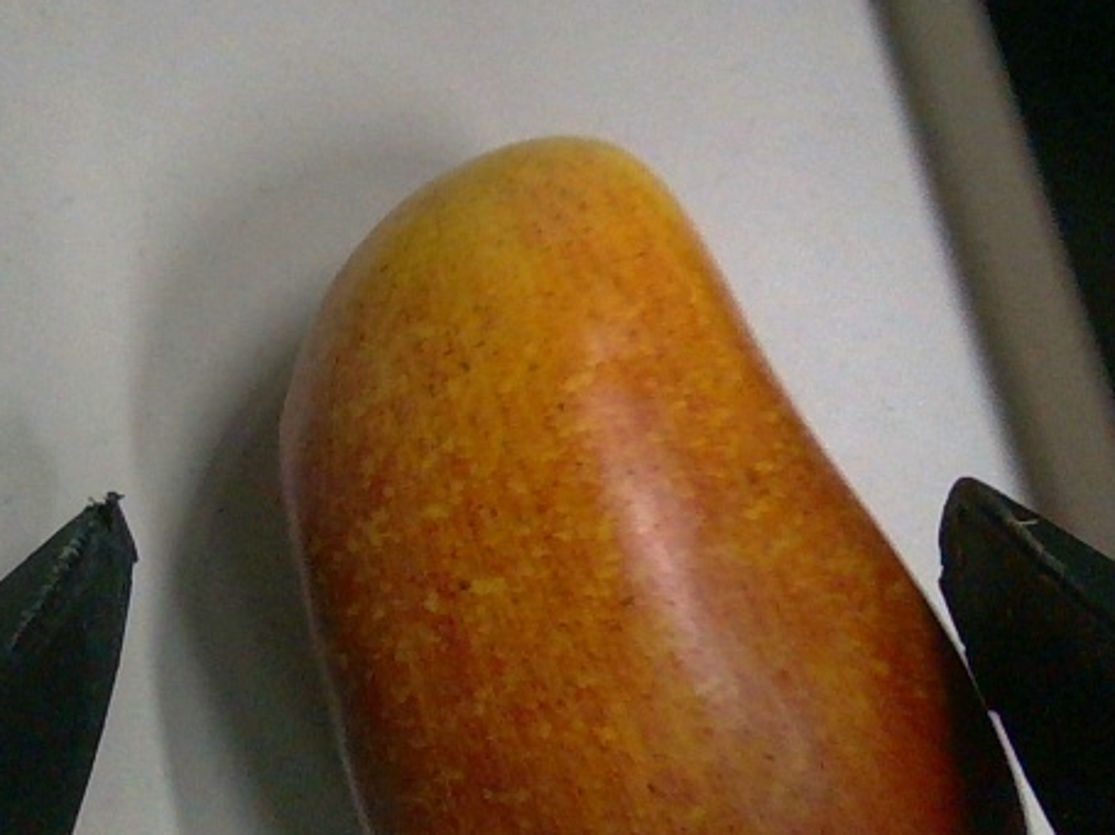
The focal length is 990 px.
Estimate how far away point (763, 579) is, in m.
0.080
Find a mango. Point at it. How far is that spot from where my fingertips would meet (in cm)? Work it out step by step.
Where the fingertips would meet: at (530, 543), depth ≈ 10.0 cm
Mango: at (616, 547), depth ≈ 7.9 cm
Forward = object depth − fingertip depth = 7.9 − 10.0 = -2.1 cm
Right of the fingertips ≈ 0.5 cm
Down from the fingertips ≈ -0.4 cm
Total distance = √(forward² + right² + down²) = √((-2.1)² + 0.5² + (-0.4)²) = 2.2 cm
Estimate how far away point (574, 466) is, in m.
0.081
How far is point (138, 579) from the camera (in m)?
0.125
